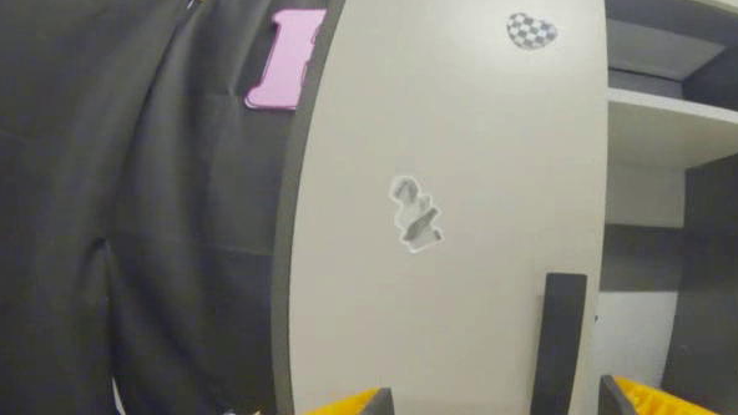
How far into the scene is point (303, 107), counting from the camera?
13.7 inches
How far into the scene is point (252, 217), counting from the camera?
36.4 inches
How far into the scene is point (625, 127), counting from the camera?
14.9 inches
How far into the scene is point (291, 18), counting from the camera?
40.2 inches
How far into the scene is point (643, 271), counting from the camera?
20.3 inches
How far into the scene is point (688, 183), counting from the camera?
19.3 inches
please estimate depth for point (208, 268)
36.0 inches
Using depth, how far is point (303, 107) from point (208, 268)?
27.9 inches
